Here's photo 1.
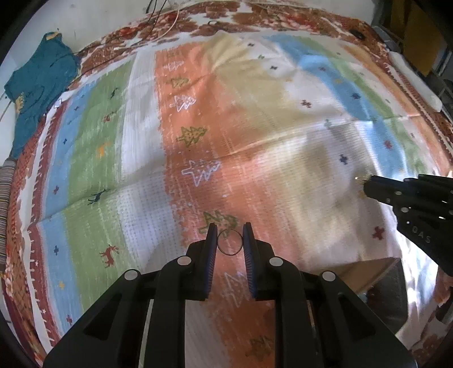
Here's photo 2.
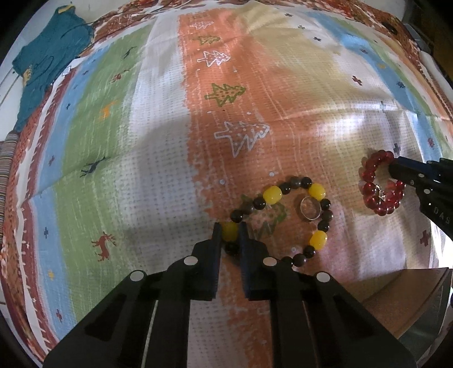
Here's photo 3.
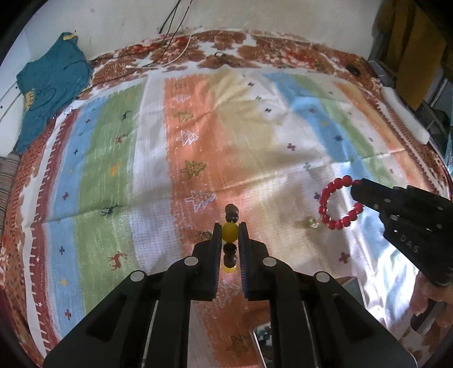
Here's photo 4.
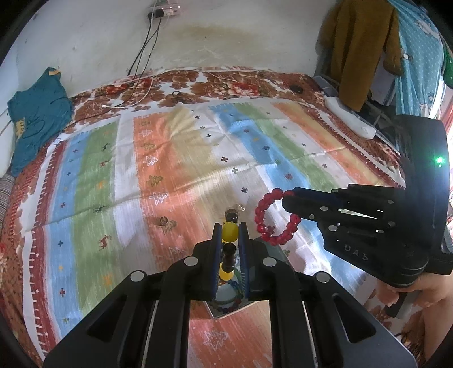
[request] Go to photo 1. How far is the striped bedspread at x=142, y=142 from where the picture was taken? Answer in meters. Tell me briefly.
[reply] Roughly 0.218 metres from the viewpoint.
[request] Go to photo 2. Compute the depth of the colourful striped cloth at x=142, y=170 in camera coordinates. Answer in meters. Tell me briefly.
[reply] Depth: 0.124 metres.
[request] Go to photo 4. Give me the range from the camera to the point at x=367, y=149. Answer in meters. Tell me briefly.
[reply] Close to 0.690 metres.
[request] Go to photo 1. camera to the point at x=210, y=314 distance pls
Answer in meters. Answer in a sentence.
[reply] The point at x=210, y=314 sits about 0.136 metres away.
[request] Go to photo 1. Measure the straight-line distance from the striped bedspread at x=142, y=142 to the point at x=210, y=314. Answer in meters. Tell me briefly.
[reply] Looks like 0.230 metres.
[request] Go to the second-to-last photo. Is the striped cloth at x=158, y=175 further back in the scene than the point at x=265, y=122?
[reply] Nope
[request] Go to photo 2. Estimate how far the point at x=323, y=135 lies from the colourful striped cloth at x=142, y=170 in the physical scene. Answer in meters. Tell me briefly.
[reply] Straight line: 0.157 metres.
